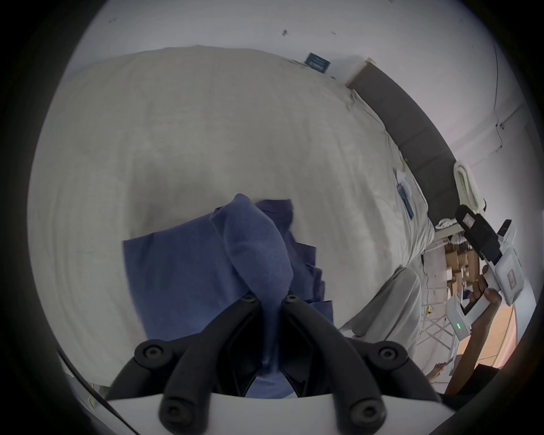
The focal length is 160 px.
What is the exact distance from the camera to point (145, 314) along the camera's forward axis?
0.419ft

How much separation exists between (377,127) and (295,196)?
2.577ft

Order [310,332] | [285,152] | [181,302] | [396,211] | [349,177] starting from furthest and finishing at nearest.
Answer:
[396,211] > [349,177] > [285,152] > [181,302] > [310,332]

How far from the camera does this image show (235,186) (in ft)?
0.801

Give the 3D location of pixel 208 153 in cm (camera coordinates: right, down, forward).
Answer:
(-10.7, -10.8, 24.1)

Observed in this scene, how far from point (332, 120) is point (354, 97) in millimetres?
547

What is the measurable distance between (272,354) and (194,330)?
0.396 feet

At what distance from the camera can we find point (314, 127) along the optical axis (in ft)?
1.301

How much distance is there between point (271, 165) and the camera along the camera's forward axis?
0.287 m

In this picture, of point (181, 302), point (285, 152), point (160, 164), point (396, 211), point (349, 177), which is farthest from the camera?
point (396, 211)

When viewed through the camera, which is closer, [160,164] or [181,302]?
[181,302]

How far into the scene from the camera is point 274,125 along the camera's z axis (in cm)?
33.0

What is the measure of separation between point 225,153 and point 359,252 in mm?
338

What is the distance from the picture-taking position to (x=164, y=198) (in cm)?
19.3

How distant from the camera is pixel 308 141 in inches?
14.15

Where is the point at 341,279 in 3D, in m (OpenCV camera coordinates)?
(0.133, 0.120, 0.279)

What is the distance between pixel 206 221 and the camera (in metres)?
0.195

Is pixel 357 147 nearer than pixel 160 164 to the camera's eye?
No

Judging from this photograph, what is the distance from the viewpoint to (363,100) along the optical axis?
0.752m

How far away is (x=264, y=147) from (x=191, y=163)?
142 mm

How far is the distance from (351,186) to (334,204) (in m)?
0.098

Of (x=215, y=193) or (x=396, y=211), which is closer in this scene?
(x=215, y=193)

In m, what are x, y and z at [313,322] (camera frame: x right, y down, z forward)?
(0.020, 0.051, 0.065)
